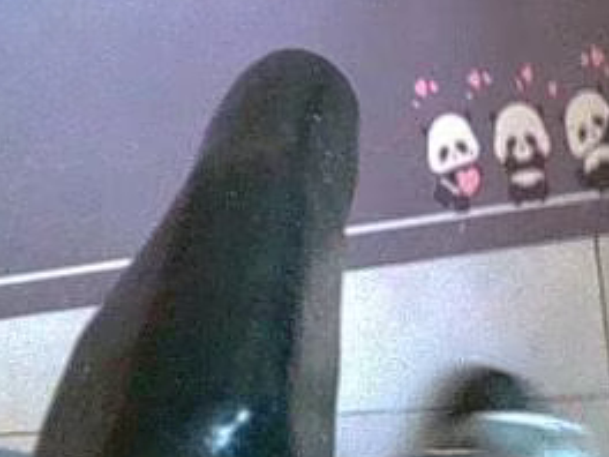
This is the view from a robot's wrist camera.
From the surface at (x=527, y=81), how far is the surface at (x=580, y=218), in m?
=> approx 0.103 m
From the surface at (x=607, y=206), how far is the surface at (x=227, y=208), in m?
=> approx 0.602 m
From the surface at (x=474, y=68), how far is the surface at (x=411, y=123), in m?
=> approx 0.060 m
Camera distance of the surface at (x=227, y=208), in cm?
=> That's 6.9 cm.
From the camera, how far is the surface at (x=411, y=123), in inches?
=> 26.2 in or so.
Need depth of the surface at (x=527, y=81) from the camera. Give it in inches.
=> Depth: 25.6 in.
